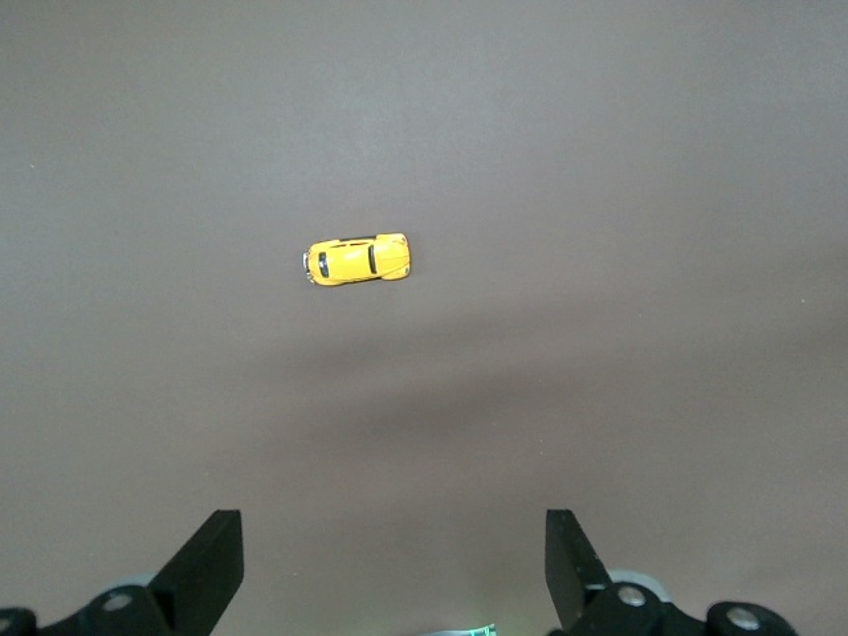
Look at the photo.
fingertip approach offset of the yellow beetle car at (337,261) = 36.8 cm.
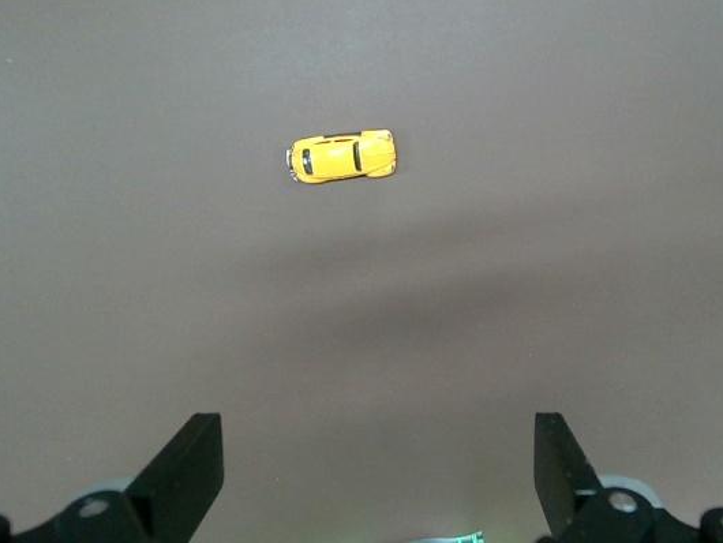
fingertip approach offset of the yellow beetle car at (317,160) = 37.1 cm.
